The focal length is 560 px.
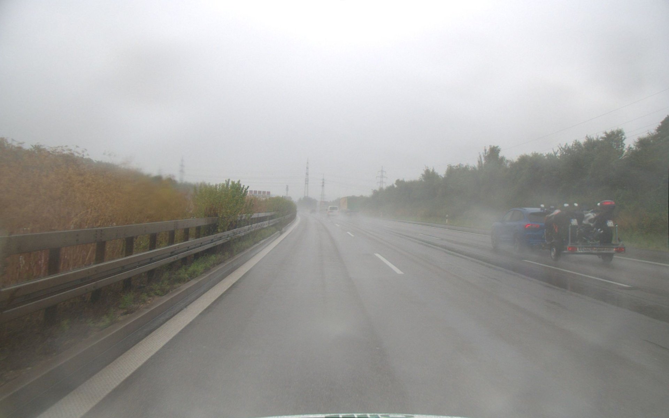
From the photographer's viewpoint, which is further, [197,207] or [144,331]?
[197,207]

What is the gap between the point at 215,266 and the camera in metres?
12.9

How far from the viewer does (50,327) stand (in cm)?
644

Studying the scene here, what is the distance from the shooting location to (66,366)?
505cm

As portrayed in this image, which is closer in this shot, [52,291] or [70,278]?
[52,291]

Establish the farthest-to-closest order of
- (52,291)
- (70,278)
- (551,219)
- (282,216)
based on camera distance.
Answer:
(282,216) → (551,219) → (70,278) → (52,291)

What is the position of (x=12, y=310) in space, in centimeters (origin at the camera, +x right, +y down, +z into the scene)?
(-291, 89, 499)

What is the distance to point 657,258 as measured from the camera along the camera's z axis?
1507 centimetres

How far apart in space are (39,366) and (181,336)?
1.97 m

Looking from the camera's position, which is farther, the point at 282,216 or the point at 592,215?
the point at 282,216

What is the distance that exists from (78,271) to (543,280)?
1556 cm

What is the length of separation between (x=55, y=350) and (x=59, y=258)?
5.34 feet

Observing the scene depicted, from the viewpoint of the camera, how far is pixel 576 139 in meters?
44.8

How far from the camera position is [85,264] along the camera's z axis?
8.11 metres

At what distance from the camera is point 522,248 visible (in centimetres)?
1904

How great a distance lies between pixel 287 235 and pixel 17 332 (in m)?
24.4

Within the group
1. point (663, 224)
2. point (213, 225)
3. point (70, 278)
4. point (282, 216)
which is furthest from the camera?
point (282, 216)

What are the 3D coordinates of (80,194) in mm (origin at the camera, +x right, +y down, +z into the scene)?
(-3453, -141, 7496)

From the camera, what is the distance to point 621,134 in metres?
39.6

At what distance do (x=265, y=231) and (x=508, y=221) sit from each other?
36.1 feet

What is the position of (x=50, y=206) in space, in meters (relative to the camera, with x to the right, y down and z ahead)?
(-3.46, 0.00, 6.73)

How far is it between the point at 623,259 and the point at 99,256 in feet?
43.8

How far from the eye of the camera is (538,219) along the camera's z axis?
19.1 m
